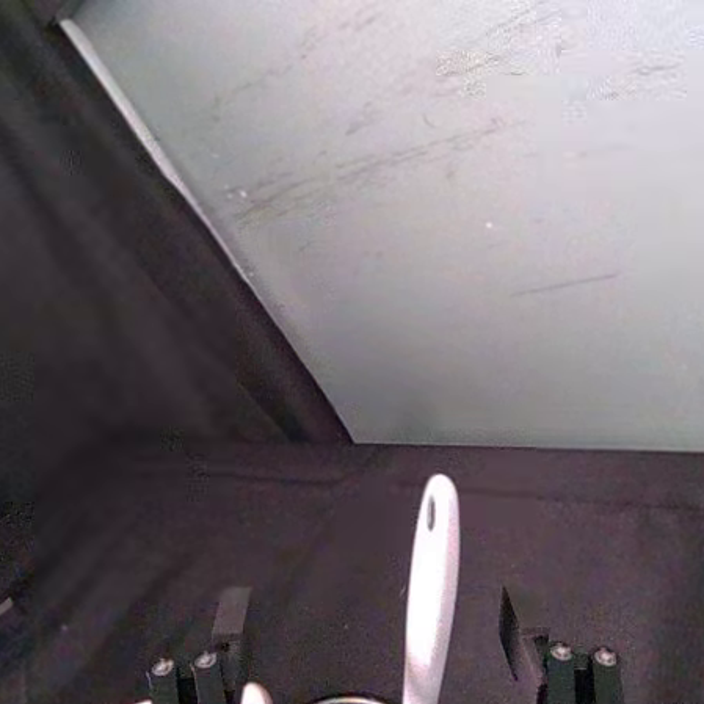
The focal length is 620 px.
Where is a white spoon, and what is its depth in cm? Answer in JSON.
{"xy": [430, 602], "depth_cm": 16.5}
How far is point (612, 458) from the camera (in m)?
0.372
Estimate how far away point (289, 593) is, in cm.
43.8
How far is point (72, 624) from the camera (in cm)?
54.4
